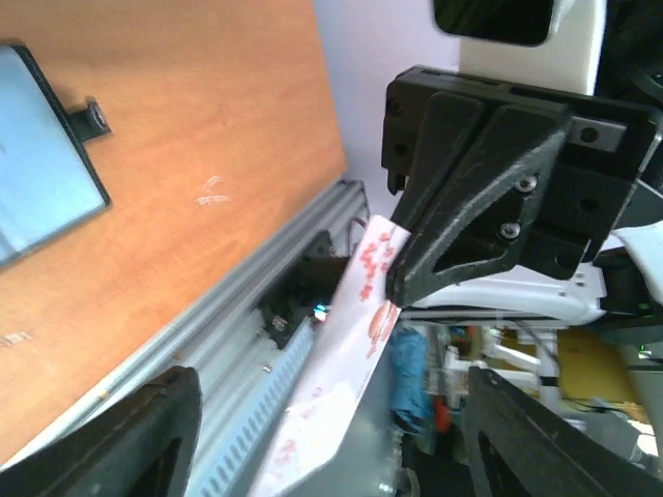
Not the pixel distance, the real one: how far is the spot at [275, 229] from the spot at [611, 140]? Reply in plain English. ~37.7 cm
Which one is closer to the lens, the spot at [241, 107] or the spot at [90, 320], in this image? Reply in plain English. The spot at [90, 320] is nearer the lens.
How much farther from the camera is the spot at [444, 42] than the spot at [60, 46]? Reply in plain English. It's 36.9 cm deeper.
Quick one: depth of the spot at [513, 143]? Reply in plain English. Approximately 13.1 cm.
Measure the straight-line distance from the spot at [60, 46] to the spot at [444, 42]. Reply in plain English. I'd say 54.0 cm.
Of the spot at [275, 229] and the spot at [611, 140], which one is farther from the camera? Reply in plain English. I think the spot at [275, 229].
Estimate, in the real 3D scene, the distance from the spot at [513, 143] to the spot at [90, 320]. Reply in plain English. I get 26.2 cm.
